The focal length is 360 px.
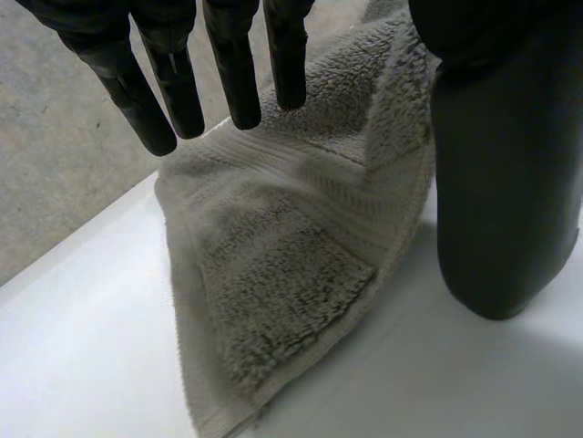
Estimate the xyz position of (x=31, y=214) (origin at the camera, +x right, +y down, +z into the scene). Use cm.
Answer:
(-36.6, -1.0, 49.6)

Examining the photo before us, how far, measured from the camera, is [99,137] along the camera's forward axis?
20.48 inches

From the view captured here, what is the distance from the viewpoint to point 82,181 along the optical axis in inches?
20.45

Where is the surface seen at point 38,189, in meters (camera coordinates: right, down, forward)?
(-0.354, -0.046, 0.495)

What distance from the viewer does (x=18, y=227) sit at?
19.37 inches

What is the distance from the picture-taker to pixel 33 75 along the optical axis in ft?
1.544

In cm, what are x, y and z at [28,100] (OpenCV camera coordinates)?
(-35.2, -16.2, 47.3)

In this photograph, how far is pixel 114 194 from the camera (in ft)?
1.778

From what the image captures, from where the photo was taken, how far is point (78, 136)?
0.508 m

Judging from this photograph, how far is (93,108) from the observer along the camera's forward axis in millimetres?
510

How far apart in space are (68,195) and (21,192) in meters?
0.056

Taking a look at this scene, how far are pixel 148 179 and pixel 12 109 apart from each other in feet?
0.616

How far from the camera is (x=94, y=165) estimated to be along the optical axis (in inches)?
20.60

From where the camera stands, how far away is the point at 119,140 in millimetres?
534
